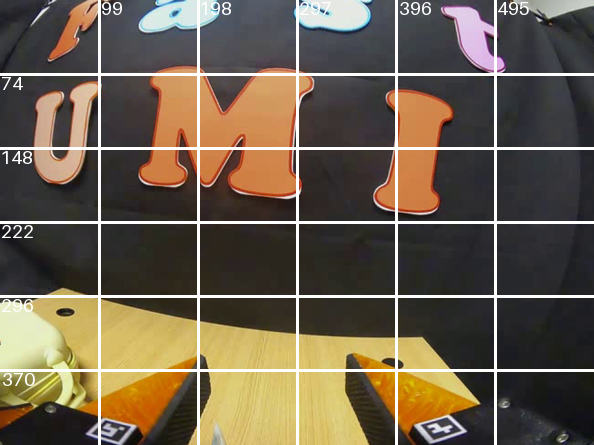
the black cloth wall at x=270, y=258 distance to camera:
61.9 centimeters
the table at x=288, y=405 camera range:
41.3 centimeters
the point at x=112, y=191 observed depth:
57.5 centimeters
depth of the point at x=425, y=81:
52.4 centimeters
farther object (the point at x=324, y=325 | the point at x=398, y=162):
The point at x=324, y=325
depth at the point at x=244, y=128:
54.7 centimeters
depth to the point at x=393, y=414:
8.1 centimeters
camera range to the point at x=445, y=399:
8.5 centimeters
